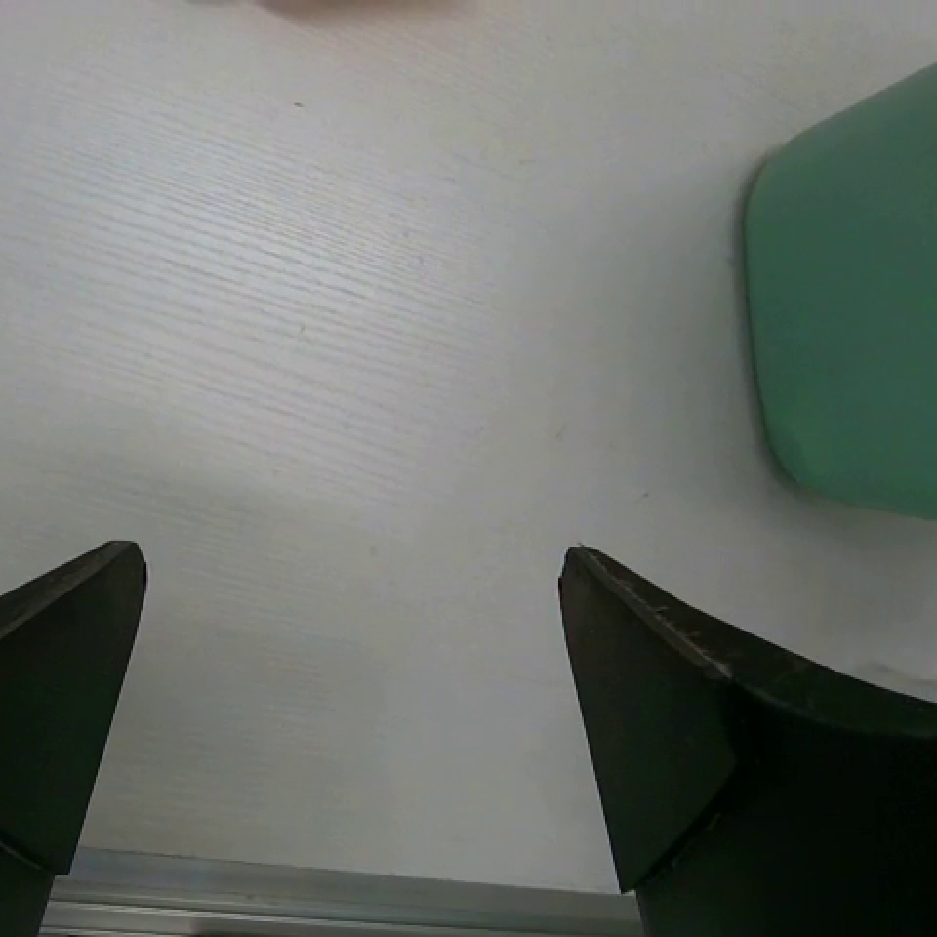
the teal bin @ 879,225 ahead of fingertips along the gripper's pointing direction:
0.167 meters
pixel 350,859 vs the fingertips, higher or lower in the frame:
lower
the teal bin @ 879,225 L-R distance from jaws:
right 0.189 meters
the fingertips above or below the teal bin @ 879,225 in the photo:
below
